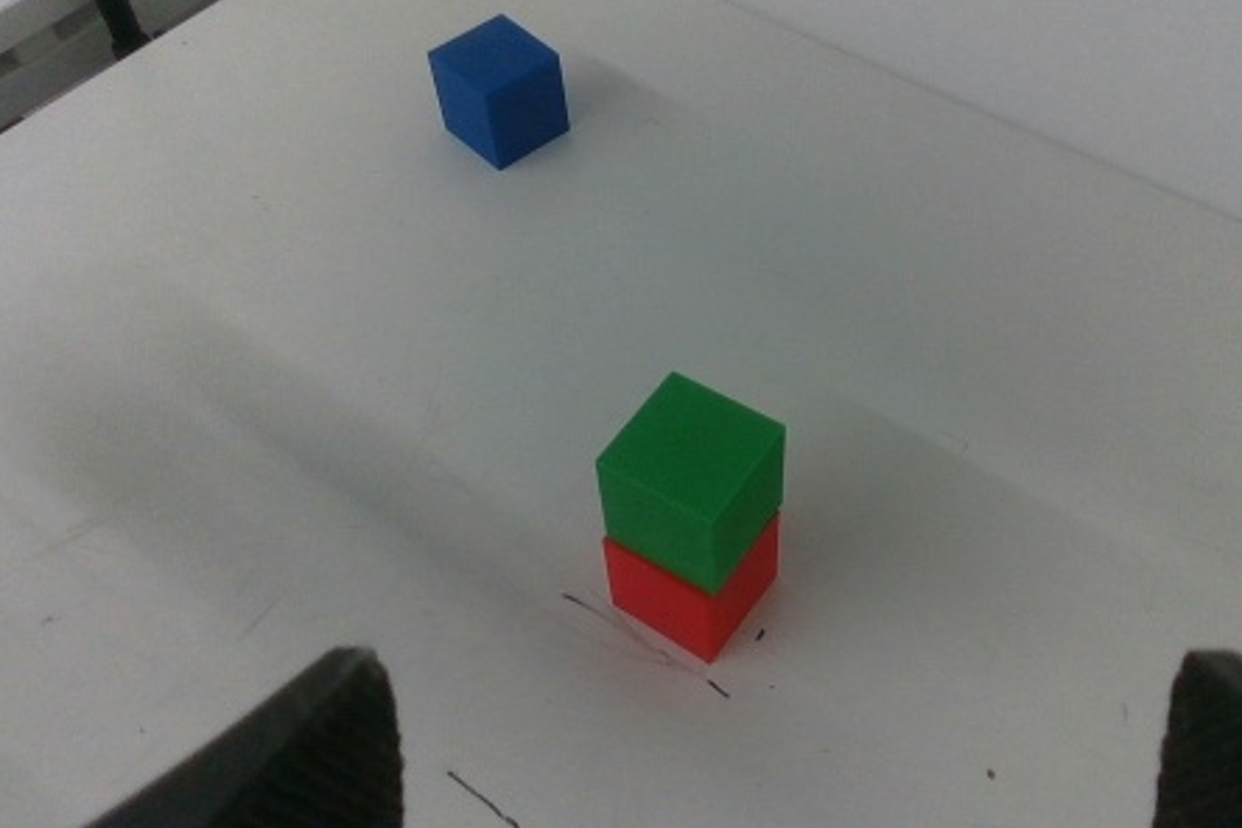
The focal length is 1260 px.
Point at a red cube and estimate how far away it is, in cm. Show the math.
Pixel: (695, 597)
Endpoints: (612, 606), (770, 585)
Apparent size = √((770 - 612)² + (606 - 585)²) = 159 px
Actual size ≈ 6.5 cm
Depth = focal length × actual size / apparent size = 1260 × 6.5 / 159 = 51.5 cm
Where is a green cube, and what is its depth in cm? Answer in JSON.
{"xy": [692, 471], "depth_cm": 43.6}
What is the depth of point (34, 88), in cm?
79.1
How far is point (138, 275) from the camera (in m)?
0.64
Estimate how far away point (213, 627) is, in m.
0.53
